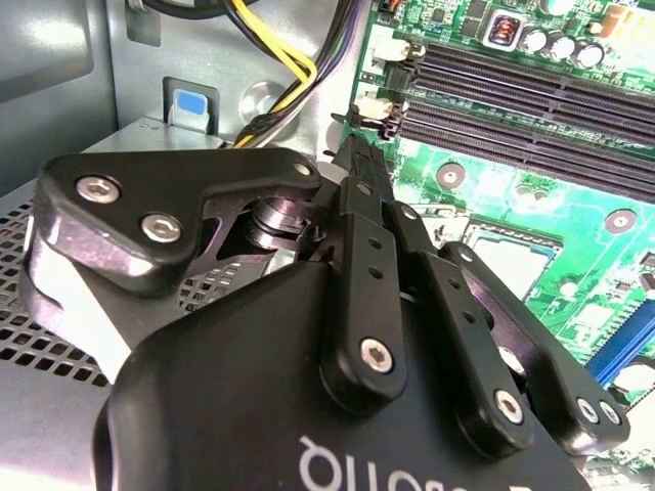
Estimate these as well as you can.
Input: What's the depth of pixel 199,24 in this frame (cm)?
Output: 16.4 cm
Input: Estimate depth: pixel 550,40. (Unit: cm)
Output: 13.1 cm
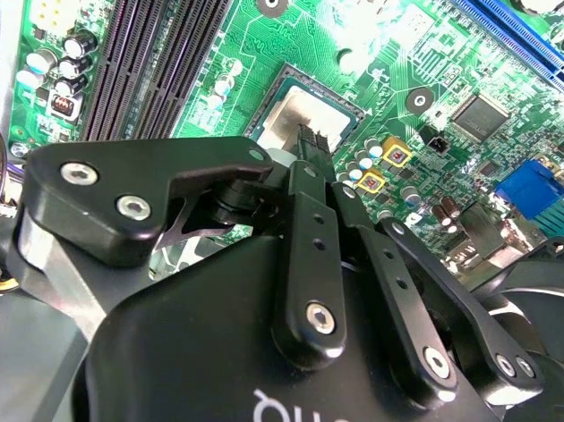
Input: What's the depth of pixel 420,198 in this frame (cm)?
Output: 17.9 cm
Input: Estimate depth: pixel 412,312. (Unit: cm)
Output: 8.2 cm
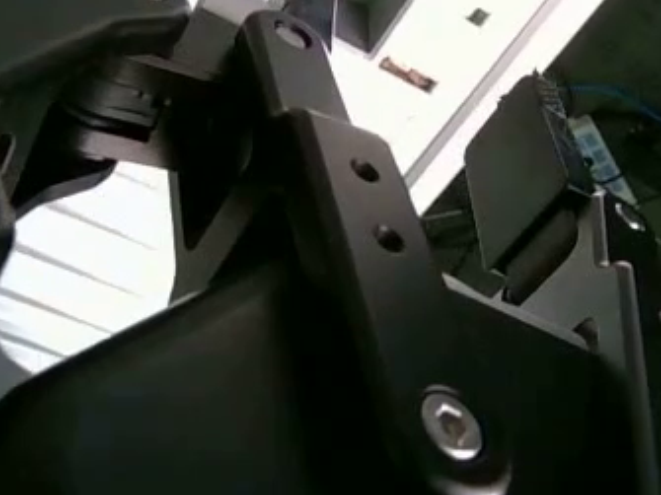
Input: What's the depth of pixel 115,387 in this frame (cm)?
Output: 6.6 cm
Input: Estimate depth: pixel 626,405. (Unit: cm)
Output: 8.7 cm
